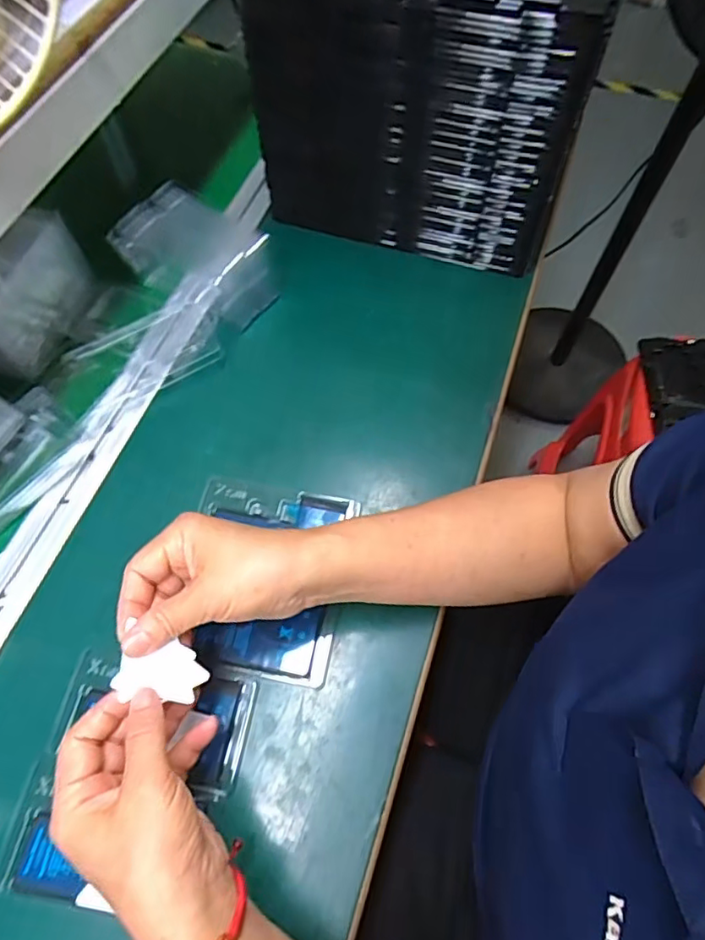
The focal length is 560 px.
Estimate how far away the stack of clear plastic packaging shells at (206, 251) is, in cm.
53.8
